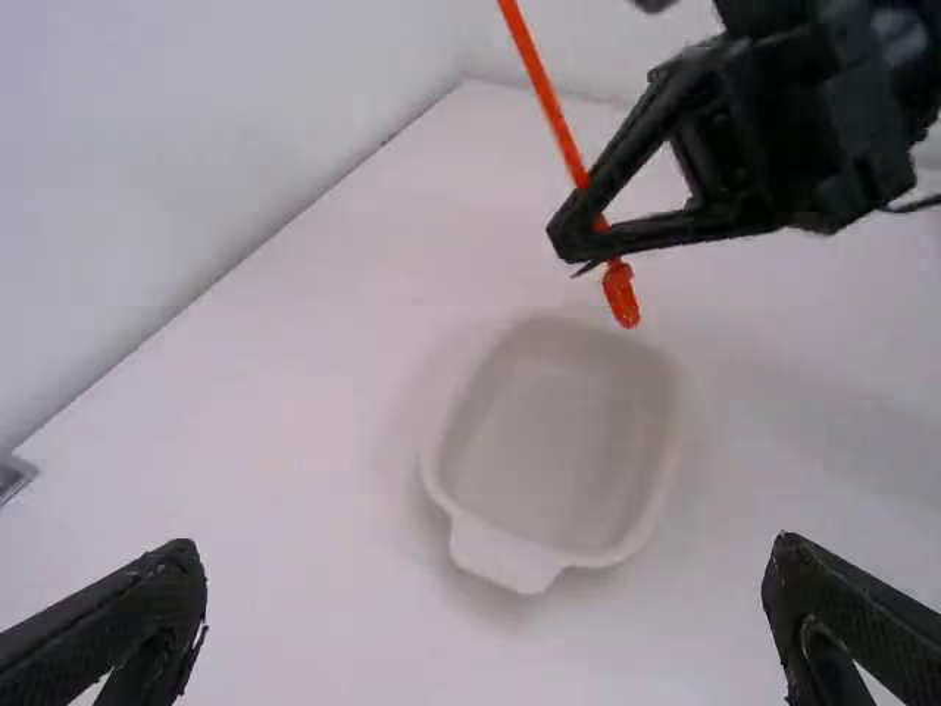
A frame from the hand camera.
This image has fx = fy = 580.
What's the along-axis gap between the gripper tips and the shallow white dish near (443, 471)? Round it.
Close to 23 centimetres.
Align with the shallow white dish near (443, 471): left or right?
That's left.
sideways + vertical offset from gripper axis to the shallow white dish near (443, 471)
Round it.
Move 3 centimetres left and 15 centimetres down.
